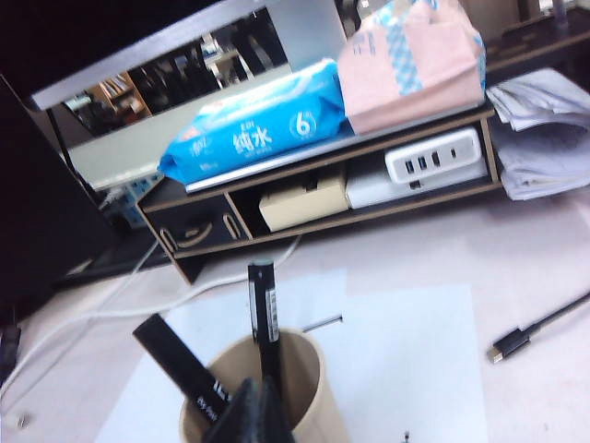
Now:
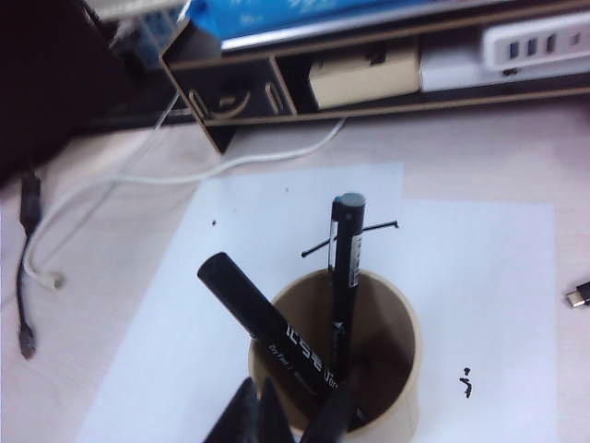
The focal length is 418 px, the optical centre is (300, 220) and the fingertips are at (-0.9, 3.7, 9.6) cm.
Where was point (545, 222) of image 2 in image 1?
[464, 298]
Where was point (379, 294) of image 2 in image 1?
[301, 351]
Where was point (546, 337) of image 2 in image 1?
[473, 393]
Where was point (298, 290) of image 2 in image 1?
[229, 357]
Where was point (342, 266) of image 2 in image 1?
[262, 324]
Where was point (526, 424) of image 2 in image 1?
out of view
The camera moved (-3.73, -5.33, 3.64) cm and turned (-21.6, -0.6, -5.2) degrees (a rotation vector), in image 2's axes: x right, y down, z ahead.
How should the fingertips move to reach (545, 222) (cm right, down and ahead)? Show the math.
Match in image 1: (464, 298)
Lens distortion: small
With the camera's turn undone = (464, 298) rotated by (21.6, 0.6, 5.2) degrees = (468, 154)
Shift in x = 468 − 545 = -77 px
Pixels from centre = 468 − 300 = 168 px
Depth = (focal length × move right − pixels from centre × move ahead) ÷ shift = (418 × (-3.73) − 168 × 3.64) ÷ (-77) = (-1559.14 − 611.52) ÷ (-77) = -2170.66 ÷ (-77) = 28.2 cm
Right of the camera = (x − centre x) × depth ÷ focal length = (545 − 300) × 28.2 ÷ 418 = 16.5 cm
Down from the camera = (y − centre y) × depth ÷ focal length = (222 − 220) × 28.2 ÷ 418 = 0.1 cm
From the fingertips = (right, down, depth) − fingertips = (16.5, 0.1, 28.2) − (-0.9, 3.7, 9.6) = (17.4, -3.6, 18.6) cm
Would the fingertips close on that exact spot? no
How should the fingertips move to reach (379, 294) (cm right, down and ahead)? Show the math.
Match in image 1: (301, 351)
Lens distortion: small
With the camera's turn undone = (301, 351) rotated by (21.6, 0.6, 5.2) degrees = (301, 189)
Shift in y = 189 − 294 = -105 px
Pixels from centre = 189 − 220 = -31 px
Depth = (focal length × move down − pixels from centre × move ahead) ÷ shift = (418 × (-5.33) − (-31) × 3.64) ÷ (-105) = (-2227.94 − (-112.84)) ÷ (-105) = -2115.1 ÷ (-105) = 20.1 cm
Right of the camera = (x − centre x) × depth ÷ focal length = (379 − 300) × 20.1 ÷ 418 = 3.8 cm
Down from the camera = (y − centre y) × depth ÷ focal length = (294 − 220) × 20.1 ÷ 418 = 3.6 cm
From the fingertips = (right, down, depth) − fingertips = (3.8, 3.6, 20.1) − (-0.9, 3.7, 9.6) = (4.7, -0.1, 10.5) cm
Would the fingertips close on that exact spot? no
